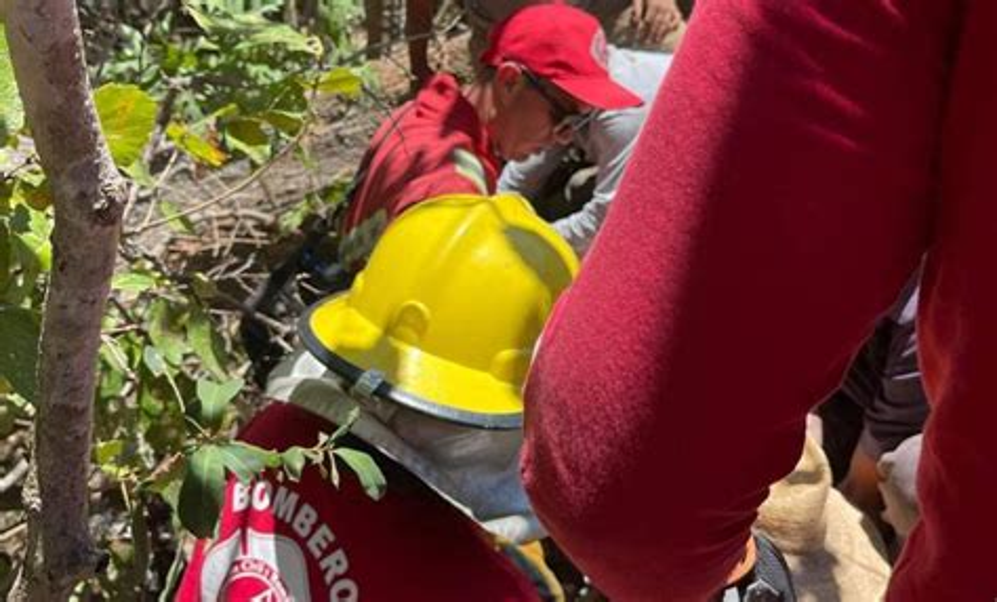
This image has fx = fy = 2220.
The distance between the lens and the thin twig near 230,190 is 2.65 meters.
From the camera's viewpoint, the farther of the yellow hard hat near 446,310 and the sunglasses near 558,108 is the sunglasses.
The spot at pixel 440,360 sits 2.44 meters from the camera.
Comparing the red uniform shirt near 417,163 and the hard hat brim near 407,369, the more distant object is the red uniform shirt.
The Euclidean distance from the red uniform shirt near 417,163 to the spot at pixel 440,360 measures 0.80 meters.
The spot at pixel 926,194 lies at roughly 1.62 meters from the camera.
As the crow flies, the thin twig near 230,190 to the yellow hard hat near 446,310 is 0.36 meters.
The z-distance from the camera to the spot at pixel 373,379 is 2.33 meters.
